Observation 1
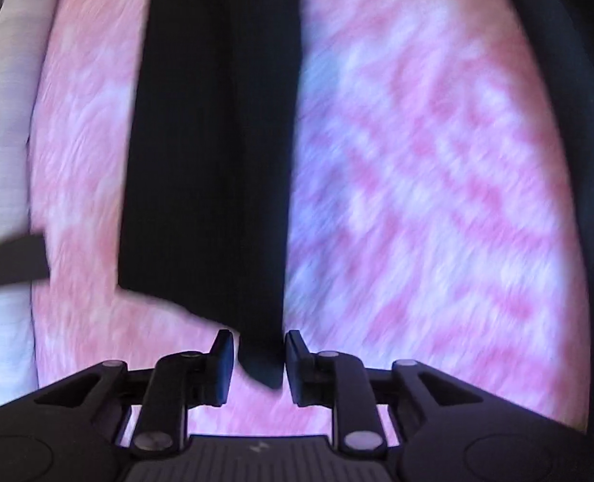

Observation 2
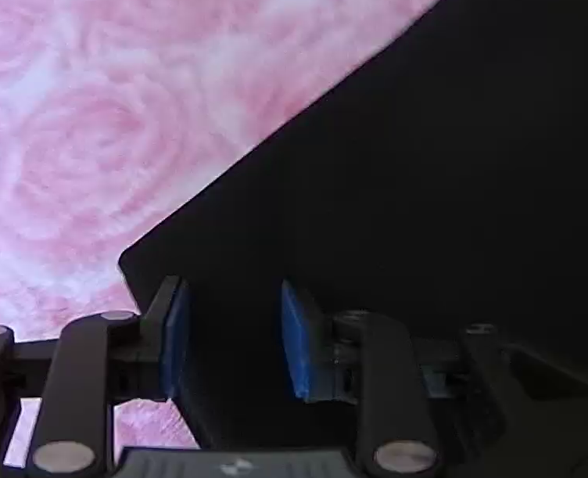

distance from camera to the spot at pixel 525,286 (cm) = 15.4
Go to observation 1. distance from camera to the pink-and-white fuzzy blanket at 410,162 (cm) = 14.8
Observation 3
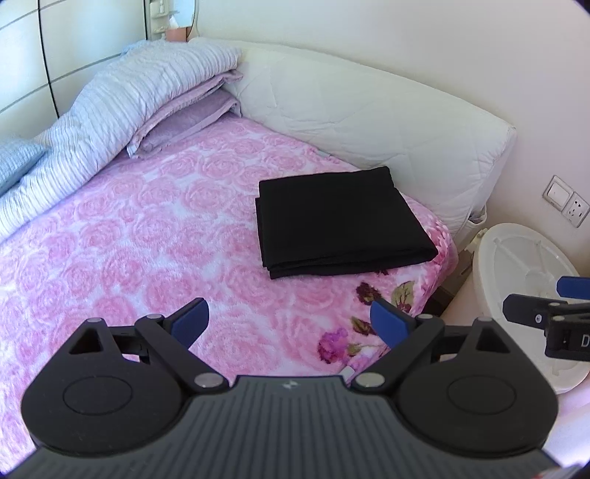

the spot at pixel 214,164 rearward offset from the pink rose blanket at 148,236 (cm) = 17.6
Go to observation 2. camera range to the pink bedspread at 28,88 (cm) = 29.8
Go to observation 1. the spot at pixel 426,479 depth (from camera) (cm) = 4.8
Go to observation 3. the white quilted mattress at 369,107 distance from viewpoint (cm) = 61.9
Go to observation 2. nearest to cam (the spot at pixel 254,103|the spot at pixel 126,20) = spot at pixel 254,103
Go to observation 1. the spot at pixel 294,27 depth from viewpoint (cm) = 16.7
